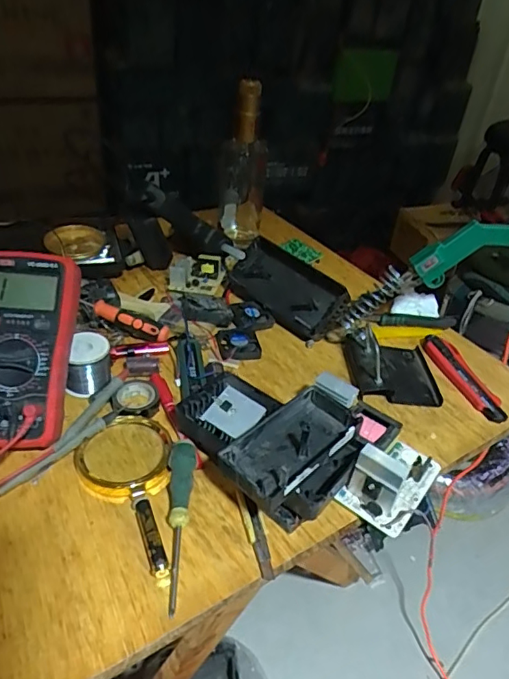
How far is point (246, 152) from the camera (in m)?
0.769
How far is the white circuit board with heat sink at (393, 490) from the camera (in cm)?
48.9
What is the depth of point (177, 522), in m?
0.435
